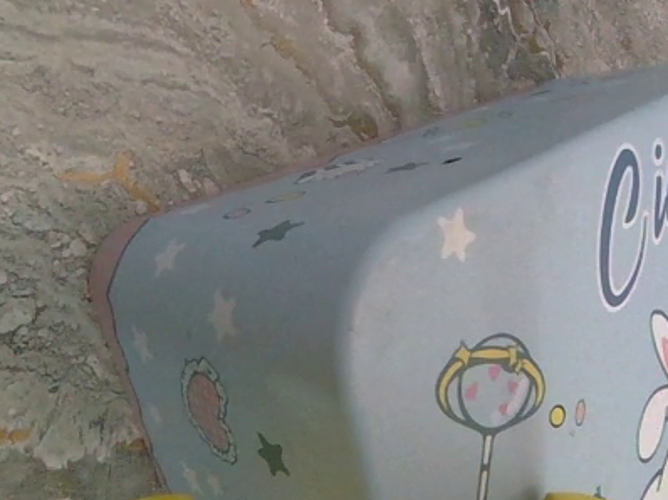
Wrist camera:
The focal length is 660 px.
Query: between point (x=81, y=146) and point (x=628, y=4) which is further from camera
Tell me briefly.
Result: Of the two, point (x=81, y=146) and point (x=628, y=4), the farther is point (x=628, y=4).
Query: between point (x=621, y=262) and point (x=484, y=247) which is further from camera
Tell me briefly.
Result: Of the two, point (x=621, y=262) and point (x=484, y=247), the farther is point (x=621, y=262).
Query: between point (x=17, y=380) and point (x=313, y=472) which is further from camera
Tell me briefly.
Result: Of the two, point (x=17, y=380) and point (x=313, y=472), the farther is point (x=17, y=380).
